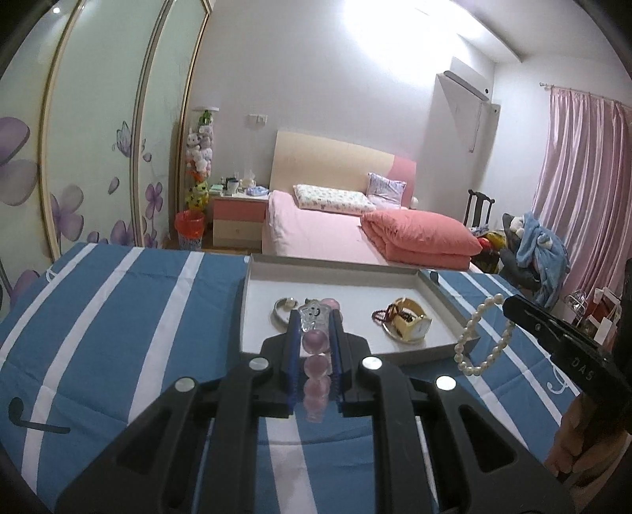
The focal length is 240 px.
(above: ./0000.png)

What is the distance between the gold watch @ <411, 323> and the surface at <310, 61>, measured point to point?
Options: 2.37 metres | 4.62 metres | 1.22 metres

2.37 metres

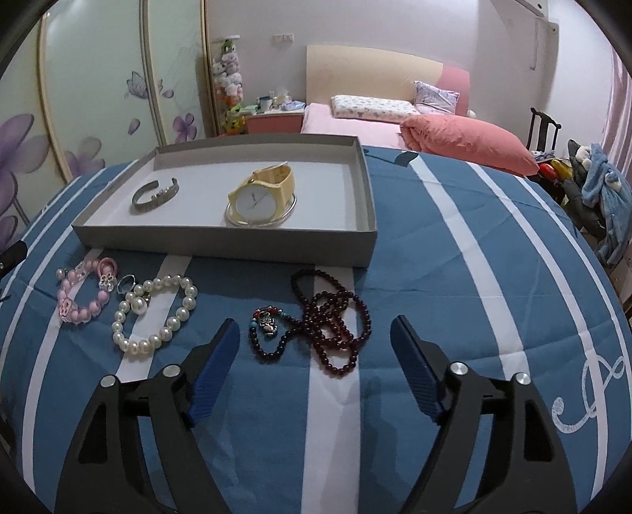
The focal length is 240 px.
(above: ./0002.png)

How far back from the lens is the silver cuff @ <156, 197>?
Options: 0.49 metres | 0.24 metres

0.24 metres

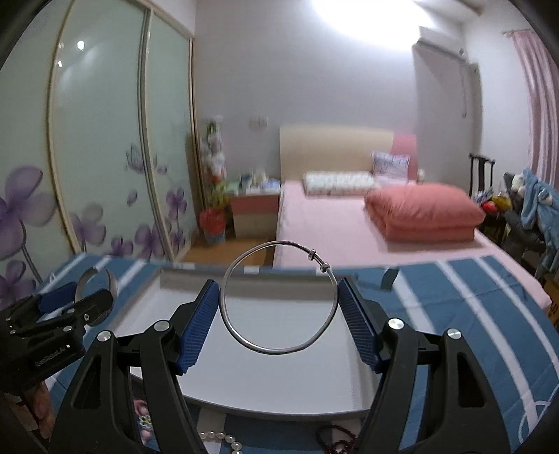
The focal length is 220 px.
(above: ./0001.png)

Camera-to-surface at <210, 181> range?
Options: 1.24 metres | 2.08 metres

2.08 metres

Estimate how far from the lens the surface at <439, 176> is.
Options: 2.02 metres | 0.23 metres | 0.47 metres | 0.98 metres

2.02 metres

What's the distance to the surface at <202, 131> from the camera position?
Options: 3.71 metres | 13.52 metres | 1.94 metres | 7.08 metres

1.94 metres

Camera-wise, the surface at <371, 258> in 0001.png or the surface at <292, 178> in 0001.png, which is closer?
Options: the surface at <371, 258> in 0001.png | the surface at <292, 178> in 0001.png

the surface at <371, 258> in 0001.png

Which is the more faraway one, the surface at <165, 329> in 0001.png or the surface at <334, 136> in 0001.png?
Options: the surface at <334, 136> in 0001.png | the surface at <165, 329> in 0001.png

the surface at <334, 136> in 0001.png

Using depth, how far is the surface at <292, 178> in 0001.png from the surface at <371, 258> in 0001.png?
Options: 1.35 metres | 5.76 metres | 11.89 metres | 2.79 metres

1.35 metres

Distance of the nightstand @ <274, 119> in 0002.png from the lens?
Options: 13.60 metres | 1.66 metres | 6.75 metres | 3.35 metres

1.66 metres

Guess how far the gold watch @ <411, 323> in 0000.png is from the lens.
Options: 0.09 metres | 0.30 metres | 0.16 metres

0.30 metres

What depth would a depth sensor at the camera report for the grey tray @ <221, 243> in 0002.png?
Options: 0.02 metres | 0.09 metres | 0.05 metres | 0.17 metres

0.17 metres

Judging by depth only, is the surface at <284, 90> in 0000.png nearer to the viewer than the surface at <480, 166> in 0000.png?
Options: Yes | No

Yes

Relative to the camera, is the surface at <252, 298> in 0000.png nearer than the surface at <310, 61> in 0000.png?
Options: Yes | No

Yes

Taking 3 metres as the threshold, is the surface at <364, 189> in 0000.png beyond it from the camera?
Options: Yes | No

No

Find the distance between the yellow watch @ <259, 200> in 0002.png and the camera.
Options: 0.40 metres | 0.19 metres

0.19 metres

